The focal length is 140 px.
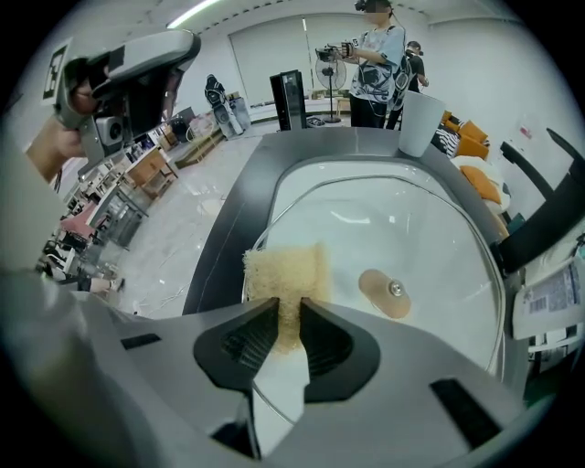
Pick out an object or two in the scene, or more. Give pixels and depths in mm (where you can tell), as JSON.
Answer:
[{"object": "lid", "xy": [403, 239], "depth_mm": 147}, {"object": "knob", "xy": [385, 292]}, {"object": "sponge", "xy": [285, 273], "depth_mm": 105}, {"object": "white cup", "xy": [419, 121]}]

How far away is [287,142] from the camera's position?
0.30 m

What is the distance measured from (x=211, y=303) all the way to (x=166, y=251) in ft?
5.92

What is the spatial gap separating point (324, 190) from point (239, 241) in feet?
0.47

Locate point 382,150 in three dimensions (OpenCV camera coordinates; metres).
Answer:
(0.186, -0.167, 0.231)

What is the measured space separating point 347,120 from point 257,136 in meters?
2.10

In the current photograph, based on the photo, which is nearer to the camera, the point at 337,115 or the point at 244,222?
the point at 244,222

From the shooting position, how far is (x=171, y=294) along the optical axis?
1.00 m

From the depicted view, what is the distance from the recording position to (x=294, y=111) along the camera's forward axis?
1.77 metres

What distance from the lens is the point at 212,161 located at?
2270 millimetres

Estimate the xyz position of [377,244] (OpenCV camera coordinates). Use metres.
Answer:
(0.102, 0.016, 0.150)

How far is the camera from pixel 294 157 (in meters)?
0.25

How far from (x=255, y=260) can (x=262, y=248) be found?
0.161 feet

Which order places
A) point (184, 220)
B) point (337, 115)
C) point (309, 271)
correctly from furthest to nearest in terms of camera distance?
point (337, 115) > point (184, 220) > point (309, 271)

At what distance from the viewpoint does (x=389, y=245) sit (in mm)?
147

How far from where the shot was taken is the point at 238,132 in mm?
2815

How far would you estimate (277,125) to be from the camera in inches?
110.32
